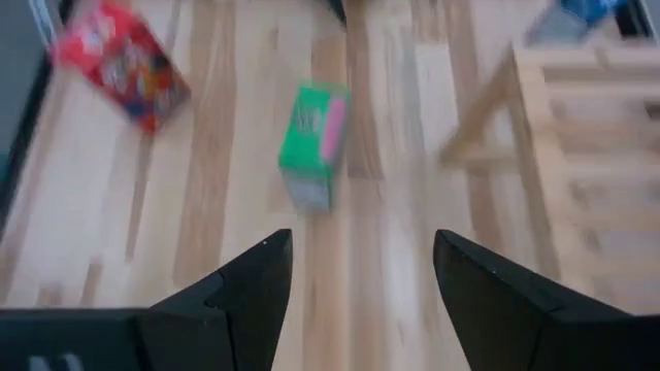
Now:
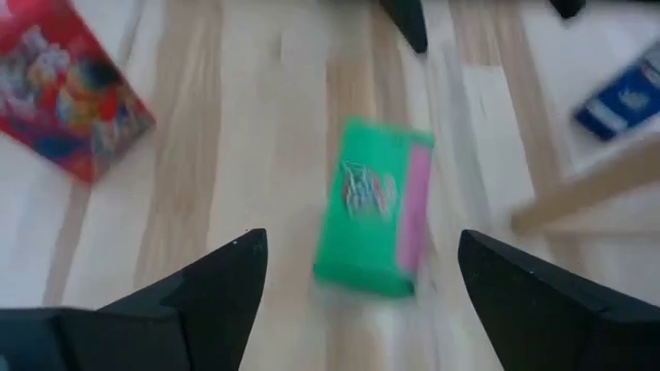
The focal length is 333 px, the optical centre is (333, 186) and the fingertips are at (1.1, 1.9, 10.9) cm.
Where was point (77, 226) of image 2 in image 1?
[148, 161]
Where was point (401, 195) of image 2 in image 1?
[325, 118]
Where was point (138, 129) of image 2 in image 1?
[180, 96]
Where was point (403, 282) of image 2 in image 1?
[325, 167]
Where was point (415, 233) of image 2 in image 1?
[334, 139]
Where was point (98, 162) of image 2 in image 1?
[158, 118]
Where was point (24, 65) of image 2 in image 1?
[122, 61]
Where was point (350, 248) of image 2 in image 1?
[294, 147]
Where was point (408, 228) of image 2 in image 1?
[329, 135]
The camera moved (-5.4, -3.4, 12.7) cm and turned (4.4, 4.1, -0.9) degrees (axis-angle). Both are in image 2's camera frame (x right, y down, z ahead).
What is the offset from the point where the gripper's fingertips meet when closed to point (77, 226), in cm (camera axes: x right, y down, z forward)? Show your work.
Match in image 1: (148, 161)
Lens distortion: small
Without the rotation = (148, 161) rotated by (-4.4, -4.1, 0.9) degrees = (116, 183)
Disparity in y = 183 - 226 = -43 px
Pixels from centre = 183 - 186 = -3 px
Depth = (focal length · move down - pixels from centre · move ahead) / disparity = (333 · (-3.4) - (-3) · 12.7) / (-43) = (-1132.2 - (-38.1)) / (-43) = -1094.1 / (-43) = 25.4 cm
Right of the camera ≈ -19.8 cm
Down from the camera ≈ 3.1 cm
Offset = (right, down, depth) - fingertips = (-19.8, 3.1, 25.4) - (1.1, 1.9, 10.9) = (-20.9, 1.2, 14.5) cm
Would closing now pinch that exact spot? no
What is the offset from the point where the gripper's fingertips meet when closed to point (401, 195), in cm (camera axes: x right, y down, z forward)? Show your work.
Match in image 1: (325, 118)
Lens distortion: small
Without the rotation = (325, 118) rotated by (-4.4, -4.1, 0.9) degrees = (302, 144)
Disparity in x = 302 - 401 = -99 px
Pixels from centre = 302 - 333 = -31 px
Depth = (focal length · move right - pixels from centre · move ahead) / disparity = (333 · (-5.4) - (-31) · 12.7) / (-99) = (-1798.2 - (-393.7)) / (-99) = -1404.5 / (-99) = 14.2 cm
Right of the camera = (x - centre x) · depth / focal length = (401 - 333) · 14.2 / 333 = 2.9 cm
Down from the camera = (y - centre y) · depth / focal length = (195 - 186) · 14.2 / 333 = 0.4 cm
Offset = (right, down, depth) - fingertips = (2.9, 0.4, 14.2) - (1.1, 1.9, 10.9) = (1.8, -1.5, 3.3) cm
Would closing now pinch that exact spot? no
